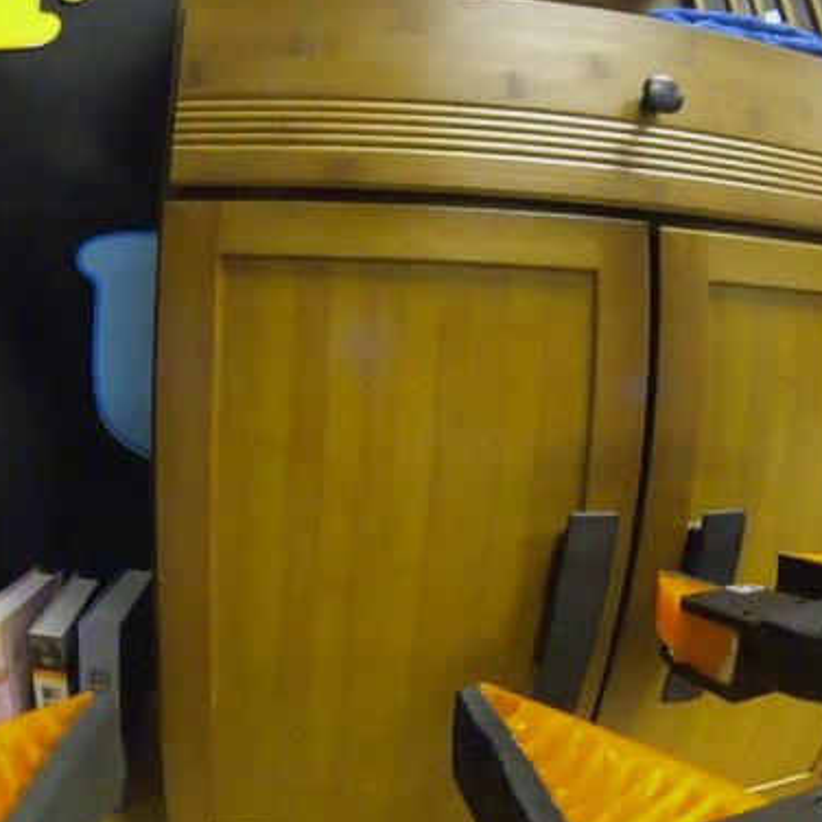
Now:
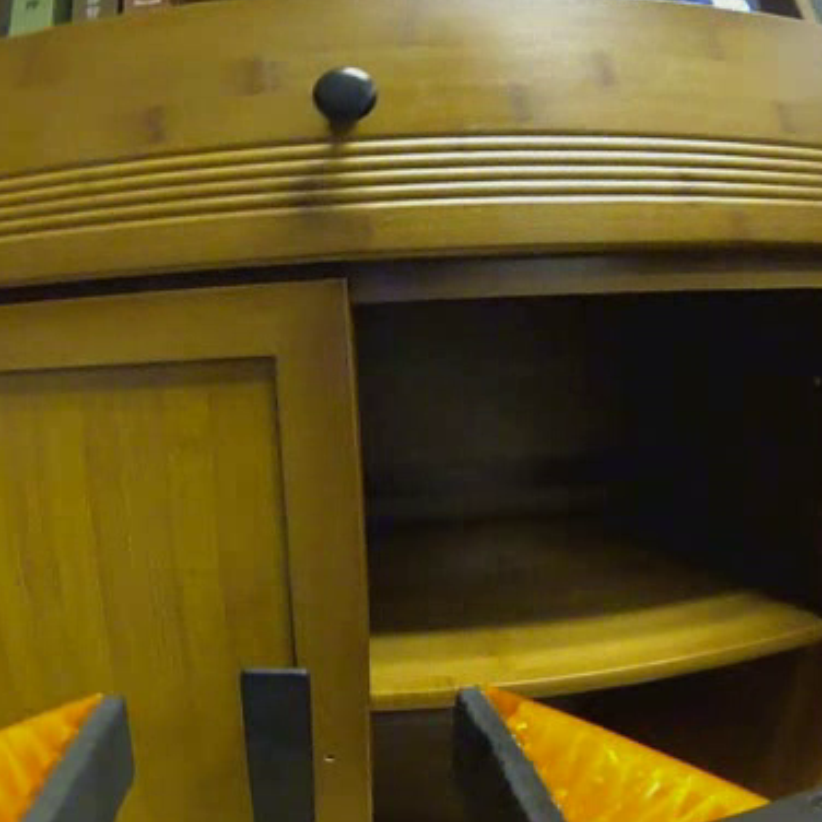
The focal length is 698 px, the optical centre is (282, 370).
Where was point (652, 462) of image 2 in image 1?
hidden
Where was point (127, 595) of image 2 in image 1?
[453, 463]
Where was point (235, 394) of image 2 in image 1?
[564, 297]
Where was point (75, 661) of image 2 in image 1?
[390, 534]
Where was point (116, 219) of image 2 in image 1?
[486, 152]
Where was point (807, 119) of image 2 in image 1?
out of view
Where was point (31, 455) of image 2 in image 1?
[388, 336]
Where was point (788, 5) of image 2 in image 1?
out of view
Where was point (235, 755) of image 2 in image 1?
[507, 616]
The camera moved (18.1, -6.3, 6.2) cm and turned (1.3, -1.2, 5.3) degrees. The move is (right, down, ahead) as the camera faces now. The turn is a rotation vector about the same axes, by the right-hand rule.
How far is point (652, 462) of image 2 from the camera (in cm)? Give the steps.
Same point in image 1: hidden, so can't triangulate
Depth by eye: about 58.9 cm
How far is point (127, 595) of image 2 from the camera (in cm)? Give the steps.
Same point in image 1: (453, 463)
Lens distortion: too large to triangulate
Depth by eye: about 30.9 cm
